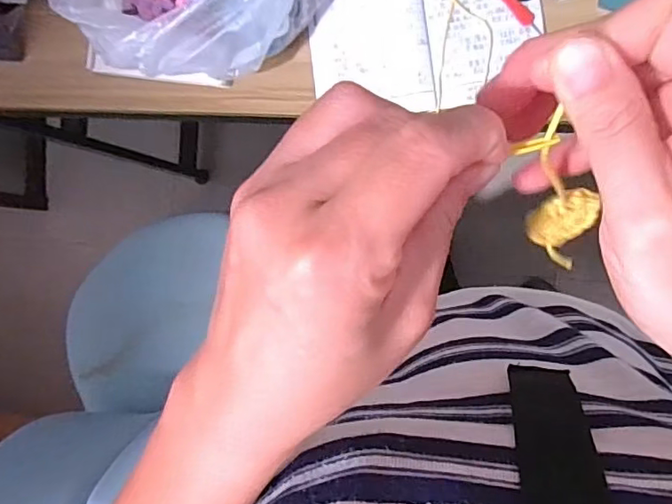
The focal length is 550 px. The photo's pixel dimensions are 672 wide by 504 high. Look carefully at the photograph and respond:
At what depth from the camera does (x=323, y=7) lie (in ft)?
2.138

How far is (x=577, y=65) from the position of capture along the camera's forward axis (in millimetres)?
152

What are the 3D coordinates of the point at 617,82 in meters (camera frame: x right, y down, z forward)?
(0.081, -0.048, 0.148)

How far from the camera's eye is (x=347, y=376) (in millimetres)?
165

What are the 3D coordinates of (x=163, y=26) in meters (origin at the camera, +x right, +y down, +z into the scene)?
(-0.165, -0.224, 0.584)

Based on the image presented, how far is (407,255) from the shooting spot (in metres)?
0.171

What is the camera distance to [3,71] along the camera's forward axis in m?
0.775

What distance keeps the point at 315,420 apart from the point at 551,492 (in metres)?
0.093

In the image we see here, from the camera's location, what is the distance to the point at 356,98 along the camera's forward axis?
0.565 feet

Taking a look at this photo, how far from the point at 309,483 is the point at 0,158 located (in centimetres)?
165.7

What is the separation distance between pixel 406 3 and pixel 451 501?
1.859 ft

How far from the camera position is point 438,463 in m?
0.209

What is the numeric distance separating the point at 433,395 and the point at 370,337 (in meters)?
0.146

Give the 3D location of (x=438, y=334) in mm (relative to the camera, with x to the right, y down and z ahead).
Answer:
(72, 56, 359)

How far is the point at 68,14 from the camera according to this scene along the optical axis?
1.961 feet

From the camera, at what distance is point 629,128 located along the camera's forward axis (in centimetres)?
14.7

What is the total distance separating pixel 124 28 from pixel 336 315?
573 millimetres
